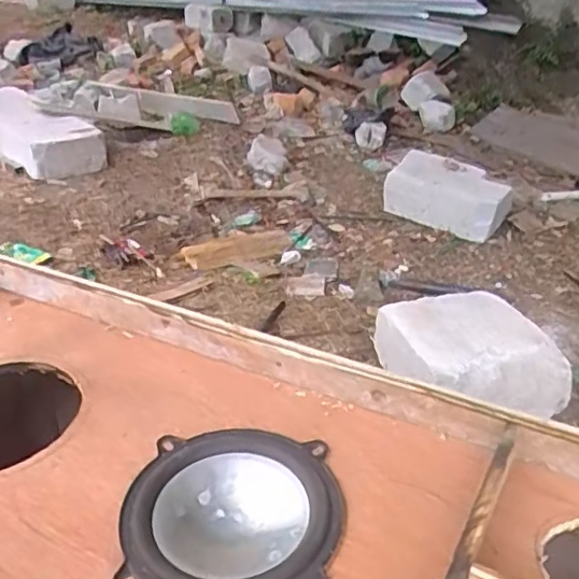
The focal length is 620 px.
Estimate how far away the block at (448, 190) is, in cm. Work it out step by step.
Endpoints: (386, 174), (506, 217)
True size ≈ 29.7 cm
Size in pixels = √((506 − 386)² + (217 − 174)²) = 127 px
Depth = focal length × true size ÷ size in pixels = 620 × 29.7 ÷ 127 = 145.0 cm
